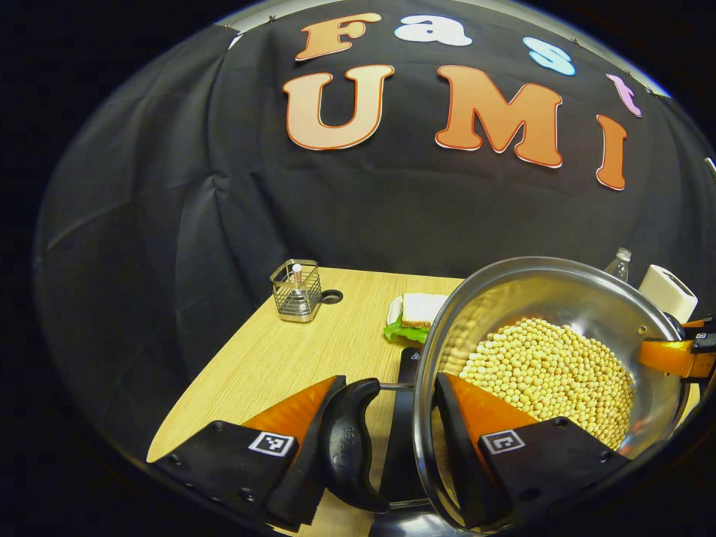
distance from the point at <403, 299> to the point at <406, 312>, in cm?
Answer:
approx. 5.8 cm
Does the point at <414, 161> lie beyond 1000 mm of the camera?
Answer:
no
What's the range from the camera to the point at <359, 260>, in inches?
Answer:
approx. 26.8 in
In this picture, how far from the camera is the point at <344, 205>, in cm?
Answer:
approx. 60.2 cm
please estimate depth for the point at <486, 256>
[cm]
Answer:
approx. 56.7 cm
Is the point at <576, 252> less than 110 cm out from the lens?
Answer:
yes
